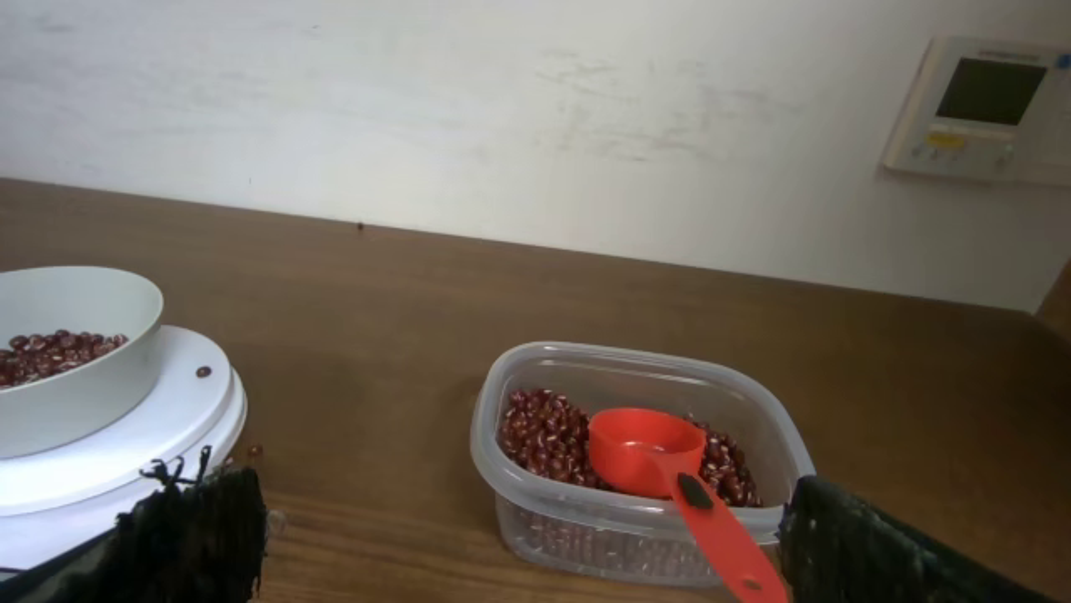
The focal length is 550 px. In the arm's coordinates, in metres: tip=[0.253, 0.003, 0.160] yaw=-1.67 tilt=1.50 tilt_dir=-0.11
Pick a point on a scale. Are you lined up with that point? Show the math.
Scale: at (72, 484)
Where the gripper would land if it went straight down: below the image
Error right in the image: about -0.198 m
Error up in the image: about 0.109 m
Image right, in the arm's axes = (cos(yaw), sin(yaw)) = (cos(-1.67), sin(-1.67)) = (-0.099, -0.995)
Image up, in the arm's axes = (-sin(yaw), cos(yaw)) = (0.995, -0.099)
Move = error right * image right + error up * image up = -0.198 * (-0.099, -0.995) + 0.109 * (0.995, -0.099) = (0.128, 0.186) m
New position = tip + move = (0.253, 0.003) + (0.128, 0.186) = (0.381, 0.189) m
Length of the move = sqrt(0.128^2 + 0.186^2) = 0.226 m
Lined up (within 0.02 m)? 0.226 >= 0.02, so no
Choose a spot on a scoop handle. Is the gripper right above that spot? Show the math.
Scoop handle: at (738, 560)
Where the gripper would land if it went straight down: below the image
Error right in the image: about 0.077 m
Error up in the image: about 0.049 m
Image right, in the arm's axes = (cos(yaw), sin(yaw)) = (cos(-1.67), sin(-1.67)) = (-0.099, -0.995)
Image up, in the arm's axes = (-sin(yaw), cos(yaw)) = (0.995, -0.099)
Move = error right * image right + error up * image up = 0.077 * (-0.099, -0.995) + 0.049 * (0.995, -0.099) = (0.041, -0.081) m
New position = tip + move = (0.253, 0.003) + (0.041, -0.081) = (0.294, -0.078) m
Length of the move = sqrt(0.041^2 + (-0.081)^2) = 0.091 m
Lined up (within 0.02 m)? 0.091 >= 0.02, so no
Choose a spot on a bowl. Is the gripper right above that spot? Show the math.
Bowl: at (76, 298)
Where the gripper would land if it went straight down: below the image
Error right in the image: about -0.256 m
Error up in the image: about 0.207 m
Image right, in the arm's axes = (cos(yaw), sin(yaw)) = (cos(-1.67), sin(-1.67)) = (-0.099, -0.995)
Image up, in the arm's axes = (-sin(yaw), cos(yaw)) = (0.995, -0.099)
Move = error right * image right + error up * image up = -0.256 * (-0.099, -0.995) + 0.207 * (0.995, -0.099) = (0.231, 0.234) m
New position = tip + move = (0.253, 0.003) + (0.231, 0.234) = (0.484, 0.237) m
Length of the move = sqrt(0.231^2 + 0.234^2) = 0.329 m
Lined up (within 0.02 m)? 0.329 >= 0.02, so no
